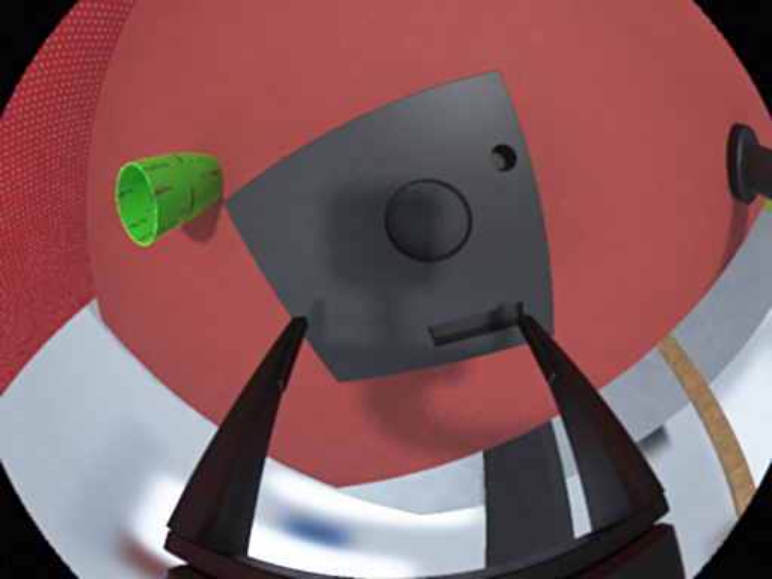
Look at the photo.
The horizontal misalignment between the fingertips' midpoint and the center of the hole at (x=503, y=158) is 72 millimetres.
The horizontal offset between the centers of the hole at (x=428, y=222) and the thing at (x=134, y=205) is 184 millimetres.
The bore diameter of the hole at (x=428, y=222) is 40 millimetres.
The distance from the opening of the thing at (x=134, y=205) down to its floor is 74 millimetres.
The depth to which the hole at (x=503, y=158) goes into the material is 13 millimetres.
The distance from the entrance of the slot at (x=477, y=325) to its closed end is 8 millimetres.
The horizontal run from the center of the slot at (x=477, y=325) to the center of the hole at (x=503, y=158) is 87 millimetres.
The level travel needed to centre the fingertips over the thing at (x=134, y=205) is 189 millimetres.
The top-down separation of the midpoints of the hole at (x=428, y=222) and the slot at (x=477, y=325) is 64 millimetres.
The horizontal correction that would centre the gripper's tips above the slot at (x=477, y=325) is 41 millimetres.
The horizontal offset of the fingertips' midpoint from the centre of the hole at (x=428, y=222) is 32 millimetres.
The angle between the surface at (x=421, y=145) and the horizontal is 0 degrees.
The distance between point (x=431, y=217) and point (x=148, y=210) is 210 millimetres.
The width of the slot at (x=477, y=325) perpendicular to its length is 16 millimetres.
